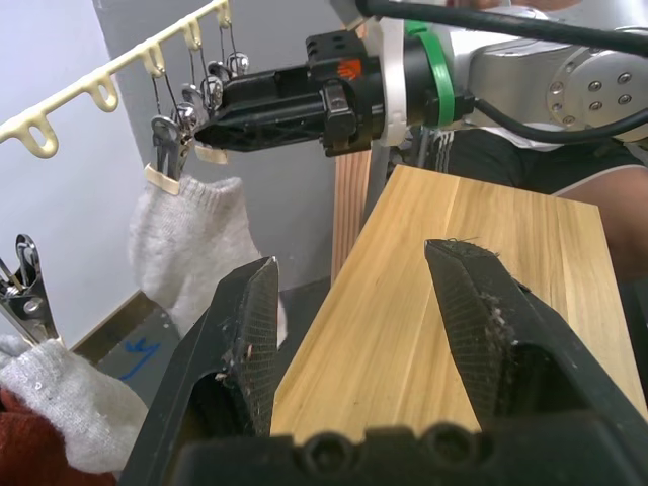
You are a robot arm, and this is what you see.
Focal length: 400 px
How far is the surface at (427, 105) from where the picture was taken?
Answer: around 21 cm
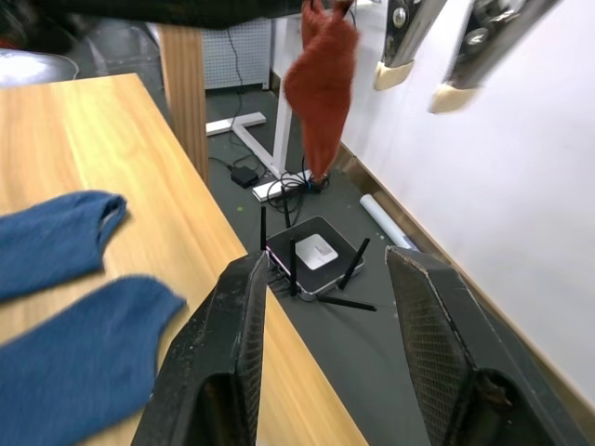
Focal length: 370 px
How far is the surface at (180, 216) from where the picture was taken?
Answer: around 33 cm
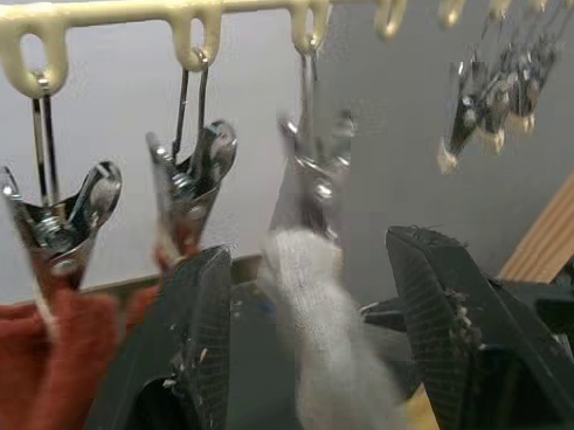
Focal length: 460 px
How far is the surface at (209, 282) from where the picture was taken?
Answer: around 9 cm
